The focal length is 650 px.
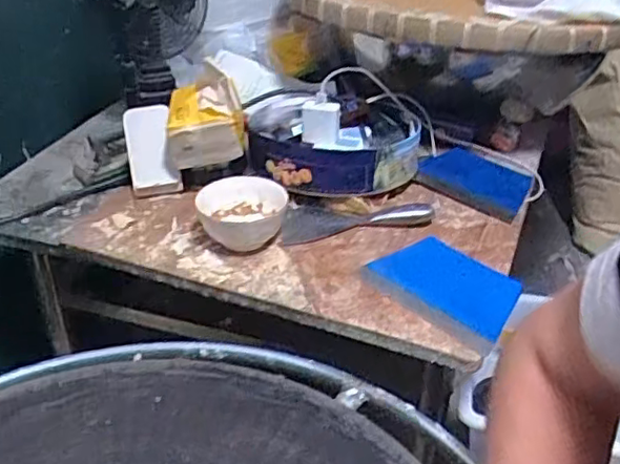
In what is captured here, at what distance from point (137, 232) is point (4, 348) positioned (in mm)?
500

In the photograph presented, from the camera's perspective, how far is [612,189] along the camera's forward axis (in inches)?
65.45

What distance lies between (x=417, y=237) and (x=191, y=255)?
0.298 meters

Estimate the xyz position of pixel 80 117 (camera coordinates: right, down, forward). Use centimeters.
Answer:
(-44.2, -22.2, 125.7)

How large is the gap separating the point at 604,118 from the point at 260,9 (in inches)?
35.02

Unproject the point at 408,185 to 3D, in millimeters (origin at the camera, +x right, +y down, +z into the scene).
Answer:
(143, -68, 951)

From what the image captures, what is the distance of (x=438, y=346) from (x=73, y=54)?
0.822m

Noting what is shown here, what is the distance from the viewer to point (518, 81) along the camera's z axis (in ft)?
3.568

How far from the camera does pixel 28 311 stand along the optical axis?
3.962ft

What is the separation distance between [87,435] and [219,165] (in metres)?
0.445

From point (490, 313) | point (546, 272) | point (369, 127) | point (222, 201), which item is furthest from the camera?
point (546, 272)

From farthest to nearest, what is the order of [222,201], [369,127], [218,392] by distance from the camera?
1. [369,127]
2. [222,201]
3. [218,392]

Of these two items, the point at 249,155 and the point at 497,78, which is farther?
the point at 497,78

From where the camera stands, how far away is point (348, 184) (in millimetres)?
912

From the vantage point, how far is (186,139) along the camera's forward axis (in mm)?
901

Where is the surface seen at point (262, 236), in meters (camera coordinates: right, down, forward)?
(-0.060, 0.006, 0.821)

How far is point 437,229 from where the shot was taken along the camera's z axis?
88.3cm

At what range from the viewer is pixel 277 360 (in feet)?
2.358

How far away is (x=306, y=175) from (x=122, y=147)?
0.342m

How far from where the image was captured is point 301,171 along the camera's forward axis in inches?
35.06

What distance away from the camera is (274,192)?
90.2cm

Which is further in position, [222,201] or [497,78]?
[497,78]

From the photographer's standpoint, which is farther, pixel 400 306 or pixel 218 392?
pixel 400 306
